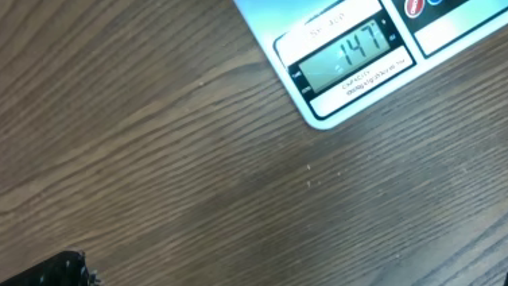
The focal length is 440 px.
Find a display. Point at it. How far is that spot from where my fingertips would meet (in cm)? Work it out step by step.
Where the fingertips would meet: at (299, 278), depth ≈ 9.5 cm
Display: at (351, 53), depth ≈ 25.9 cm
Forward = object depth - fingertip depth = 25.9 - 9.5 = 16.4 cm
Right of the fingertips ≈ 2.9 cm
Down from the fingertips ≈ -7.5 cm
Total distance = √(forward² + right² + down²) = √(16.4² + 2.9² + (-7.5)²) = 18.3 cm
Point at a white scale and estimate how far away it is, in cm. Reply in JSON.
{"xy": [357, 24], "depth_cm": 25.7}
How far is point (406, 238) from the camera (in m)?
0.279
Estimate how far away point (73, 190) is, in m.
0.292
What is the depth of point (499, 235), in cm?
27.5
